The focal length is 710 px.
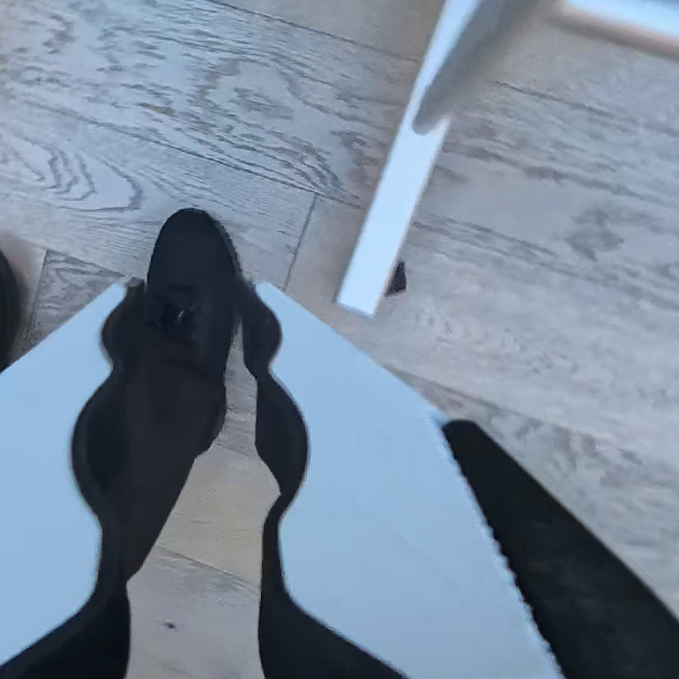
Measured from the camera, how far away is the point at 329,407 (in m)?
0.101

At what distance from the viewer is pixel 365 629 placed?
0.070m

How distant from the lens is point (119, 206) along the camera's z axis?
0.845m

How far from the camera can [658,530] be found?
0.898 m

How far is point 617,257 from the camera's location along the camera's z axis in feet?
2.790

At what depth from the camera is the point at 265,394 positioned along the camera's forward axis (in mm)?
104

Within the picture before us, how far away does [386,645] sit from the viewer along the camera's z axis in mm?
69

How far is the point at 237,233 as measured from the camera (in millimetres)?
849

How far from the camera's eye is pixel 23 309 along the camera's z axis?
0.864m
